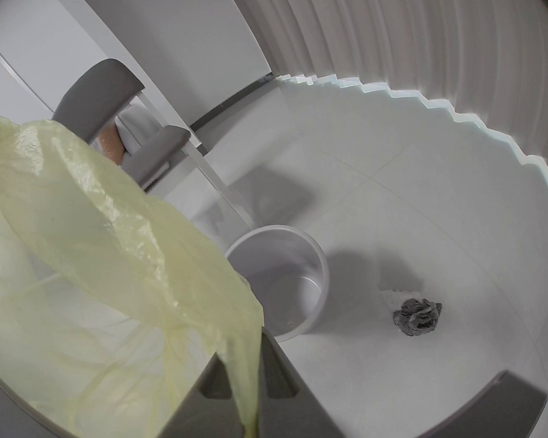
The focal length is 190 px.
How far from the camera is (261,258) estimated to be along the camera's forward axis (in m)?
0.451

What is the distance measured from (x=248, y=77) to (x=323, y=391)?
2.389 metres

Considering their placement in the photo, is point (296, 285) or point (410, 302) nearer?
point (410, 302)

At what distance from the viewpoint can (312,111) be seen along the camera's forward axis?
1.103 meters

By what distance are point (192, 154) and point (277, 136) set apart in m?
0.754

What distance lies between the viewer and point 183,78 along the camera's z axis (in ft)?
4.628

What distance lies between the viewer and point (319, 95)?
3.982ft

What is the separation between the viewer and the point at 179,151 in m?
0.403

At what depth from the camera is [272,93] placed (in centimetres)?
157.4

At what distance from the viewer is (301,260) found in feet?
1.565

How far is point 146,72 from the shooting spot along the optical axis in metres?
1.206

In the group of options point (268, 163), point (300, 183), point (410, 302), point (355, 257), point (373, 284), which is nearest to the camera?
point (410, 302)

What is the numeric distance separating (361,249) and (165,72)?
206.4 centimetres

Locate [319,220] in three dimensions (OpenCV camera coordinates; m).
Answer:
(0.156, 0.003, 0.642)

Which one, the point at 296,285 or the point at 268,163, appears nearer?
the point at 296,285

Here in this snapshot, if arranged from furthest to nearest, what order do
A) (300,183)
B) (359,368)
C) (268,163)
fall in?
(268,163) > (300,183) > (359,368)

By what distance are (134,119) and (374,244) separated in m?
1.437

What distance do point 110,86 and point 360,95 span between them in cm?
130.3

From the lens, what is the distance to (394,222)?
21.04 inches

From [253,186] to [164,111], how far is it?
2.709ft

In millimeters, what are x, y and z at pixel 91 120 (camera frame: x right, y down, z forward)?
(-616, -363, 417)

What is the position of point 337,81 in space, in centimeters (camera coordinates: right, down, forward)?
(51.7, -106.0, 125.5)

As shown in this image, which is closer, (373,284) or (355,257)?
(373,284)
